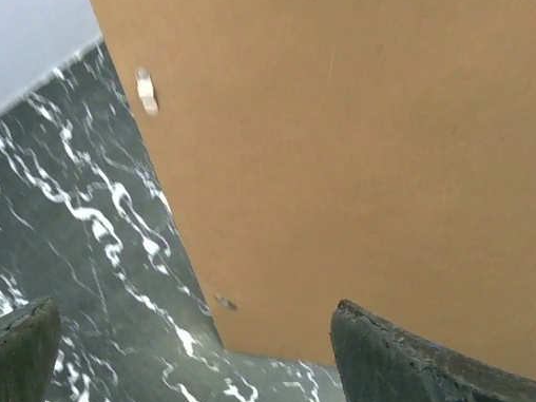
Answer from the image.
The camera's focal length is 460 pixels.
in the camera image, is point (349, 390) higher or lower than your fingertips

lower

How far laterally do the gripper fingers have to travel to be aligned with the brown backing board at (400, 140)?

right by 94 millimetres

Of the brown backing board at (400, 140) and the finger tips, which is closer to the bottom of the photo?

the finger tips

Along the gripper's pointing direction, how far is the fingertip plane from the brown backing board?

approx. 90 millimetres

